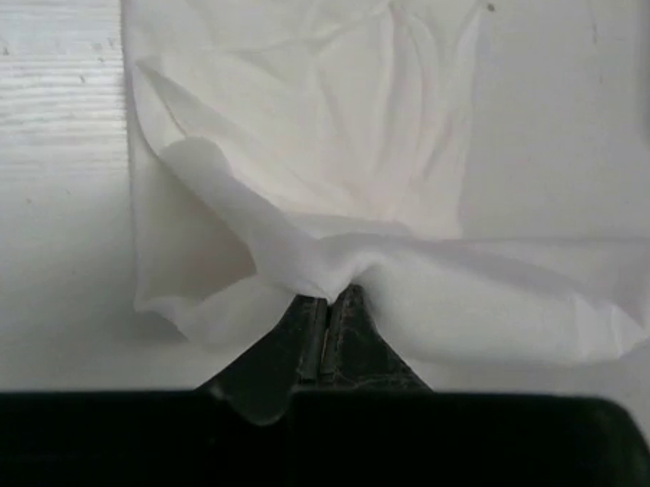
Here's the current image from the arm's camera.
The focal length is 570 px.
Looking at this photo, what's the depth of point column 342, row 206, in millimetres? Its depth is about 366 mm.
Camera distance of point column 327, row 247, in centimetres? About 13.9 cm from the camera.
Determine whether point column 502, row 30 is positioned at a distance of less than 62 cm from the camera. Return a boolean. true
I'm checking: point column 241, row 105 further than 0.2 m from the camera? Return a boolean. true
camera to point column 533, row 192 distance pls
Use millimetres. 437 mm.
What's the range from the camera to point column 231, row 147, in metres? Point column 231, row 147 sits about 0.331 m away.
